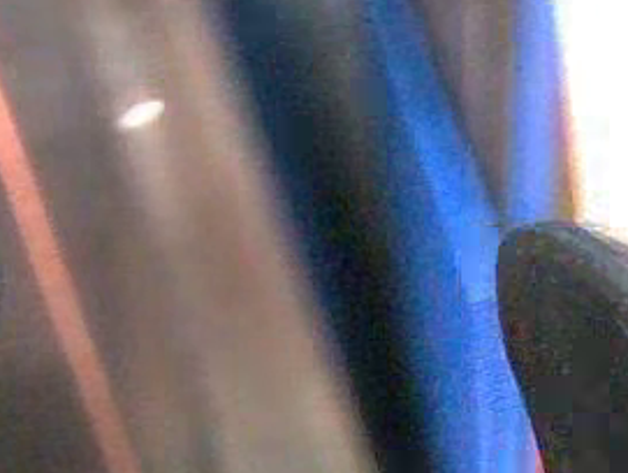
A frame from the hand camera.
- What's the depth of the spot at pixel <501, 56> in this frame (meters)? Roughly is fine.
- The camera is 0.38 m from the spot at pixel <501, 56>.
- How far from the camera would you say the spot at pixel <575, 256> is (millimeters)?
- I'd estimate 90 mm.
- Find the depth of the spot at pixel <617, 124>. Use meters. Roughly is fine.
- Close to 0.51 m.
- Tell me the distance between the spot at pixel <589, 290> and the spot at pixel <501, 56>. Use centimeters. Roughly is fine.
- Looks like 31 cm.
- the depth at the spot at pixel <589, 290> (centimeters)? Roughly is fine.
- That's 9 cm.
